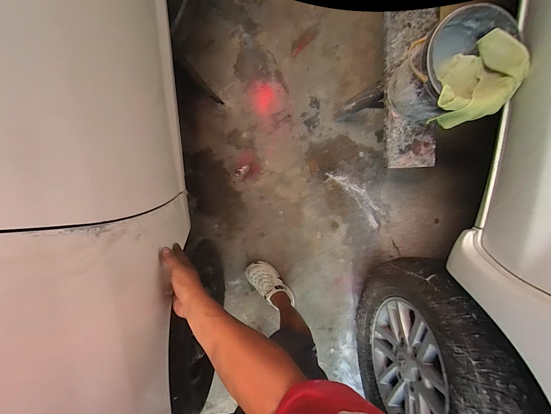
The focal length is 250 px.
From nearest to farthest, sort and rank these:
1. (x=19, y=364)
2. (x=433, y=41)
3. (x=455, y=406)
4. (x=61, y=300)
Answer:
(x=19, y=364)
(x=61, y=300)
(x=433, y=41)
(x=455, y=406)

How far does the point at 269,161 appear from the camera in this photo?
1187mm

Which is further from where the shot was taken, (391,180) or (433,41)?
(391,180)

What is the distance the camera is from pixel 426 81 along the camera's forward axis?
1.932 ft

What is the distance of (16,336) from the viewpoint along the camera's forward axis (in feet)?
0.862

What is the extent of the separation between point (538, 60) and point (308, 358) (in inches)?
37.69

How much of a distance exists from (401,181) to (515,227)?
2.111ft

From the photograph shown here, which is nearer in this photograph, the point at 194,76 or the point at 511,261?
the point at 511,261

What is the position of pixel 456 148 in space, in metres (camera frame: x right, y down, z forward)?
(0.856, -0.277, 1.164)

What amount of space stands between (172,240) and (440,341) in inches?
32.14

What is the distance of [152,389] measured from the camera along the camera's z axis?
0.472 metres

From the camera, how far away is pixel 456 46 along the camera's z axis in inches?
25.20

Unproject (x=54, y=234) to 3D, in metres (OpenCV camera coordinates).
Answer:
(-0.268, 0.033, 0.297)

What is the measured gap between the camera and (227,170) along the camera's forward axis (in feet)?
3.888

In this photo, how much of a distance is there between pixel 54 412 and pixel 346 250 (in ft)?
3.665

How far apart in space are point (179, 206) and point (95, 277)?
358mm

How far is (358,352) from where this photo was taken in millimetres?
1195

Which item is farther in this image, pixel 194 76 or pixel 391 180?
pixel 391 180

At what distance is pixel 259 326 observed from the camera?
124.5 cm

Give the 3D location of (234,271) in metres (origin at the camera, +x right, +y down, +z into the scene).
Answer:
(-0.201, 0.320, 1.218)

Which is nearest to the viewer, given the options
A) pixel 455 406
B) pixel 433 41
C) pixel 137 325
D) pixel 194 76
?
pixel 137 325

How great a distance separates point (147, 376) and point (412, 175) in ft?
4.044

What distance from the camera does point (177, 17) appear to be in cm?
80.0
